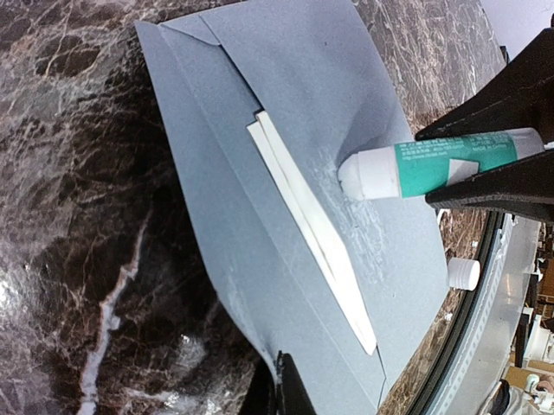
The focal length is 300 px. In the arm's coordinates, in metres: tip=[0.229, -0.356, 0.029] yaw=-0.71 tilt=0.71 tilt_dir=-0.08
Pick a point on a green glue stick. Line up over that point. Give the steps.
Green glue stick: pixel (416, 168)
Going straight down, the gripper lands at: (253, 349)
Offset right in the image ~ 0.054 m
Offset up in the image ~ 0.068 m
Image right, in the arm's axes = (cos(yaw), sin(yaw)) = (cos(-0.71), sin(-0.71)) = (0.758, -0.652)
Image up, in the arm's axes = (-sin(yaw), cos(yaw)) = (0.652, 0.758)
Move = offset right * image right + offset up * image up = 0.054 * (0.758, -0.652) + 0.068 * (0.652, 0.758) = (0.085, 0.016) m
Target = tip + move = (0.229, -0.356) + (0.085, 0.016) = (0.314, -0.340) m
Length of the move = sqrt(0.085**2 + 0.016**2) = 0.086 m
Lined up before the move (within 0.02 m)? 0.086 >= 0.02, so no
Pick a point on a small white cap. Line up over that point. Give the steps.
Small white cap: pixel (464, 271)
Going straight down, the gripper lands at: (253, 349)
Offset right in the image ~ 0.169 m
Offset up in the image ~ 0.001 m
Image right, in the arm's axes = (cos(yaw), sin(yaw)) = (cos(-0.71), sin(-0.71)) = (0.758, -0.652)
Image up, in the arm's axes = (-sin(yaw), cos(yaw)) = (0.652, 0.758)
Move = offset right * image right + offset up * image up = 0.169 * (0.758, -0.652) + 0.001 * (0.652, 0.758) = (0.129, -0.109) m
Target = tip + move = (0.229, -0.356) + (0.129, -0.109) = (0.358, -0.465) m
Length of the move = sqrt(0.129**2 + (-0.109)**2) = 0.169 m
Lined up before the move (within 0.02 m)? 0.169 >= 0.02, so no
